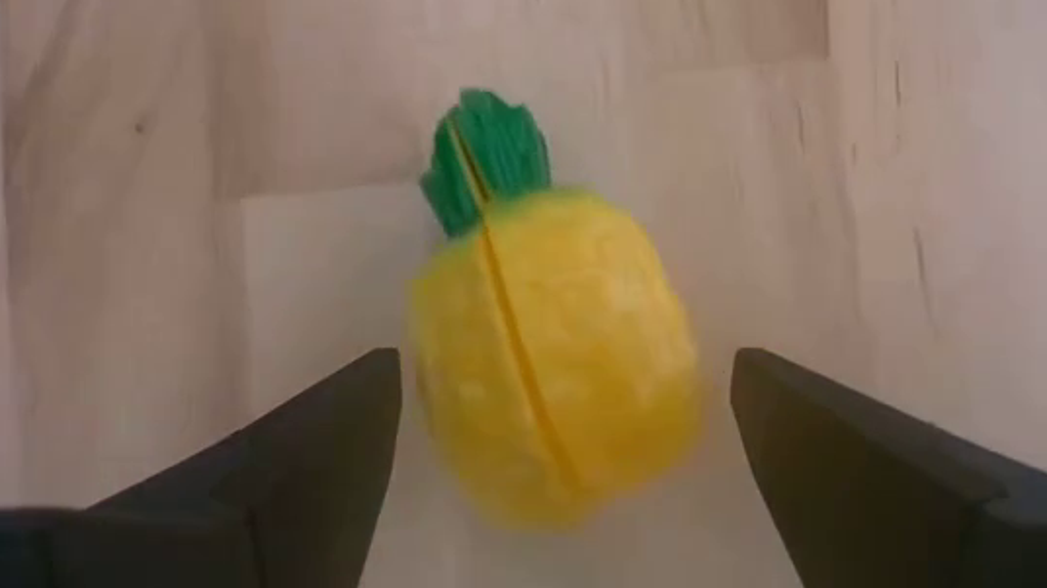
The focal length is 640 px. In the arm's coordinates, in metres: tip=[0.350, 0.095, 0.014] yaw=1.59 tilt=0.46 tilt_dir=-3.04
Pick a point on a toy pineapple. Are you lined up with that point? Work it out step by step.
Toy pineapple: pixel (553, 354)
Where the gripper would land: (577, 366)
Error right in the picture ≈ -0.004 m
Error up in the picture ≈ 0.002 m
Picture right, in the arm's axes = (cos(yaw), sin(yaw)) = (cos(1.59), sin(1.59)) = (-0.019, 1.000)
Picture up, in the arm's axes = (-sin(yaw), cos(yaw)) = (-1.000, -0.019)
Move = error right × picture right + error up × picture up = -0.004 × (-0.019, 1.000) + 0.002 × (-1.000, -0.019) = (-0.002, -0.004) m
Goal = tip + move = (0.350, 0.095) + (-0.002, -0.004) = (0.348, 0.091) m
Length of the move = √((-0.002)² + (-0.004)²) = 0.004 m
Lined up (within 0.02 m)? 0.004 < 0.02, so yes
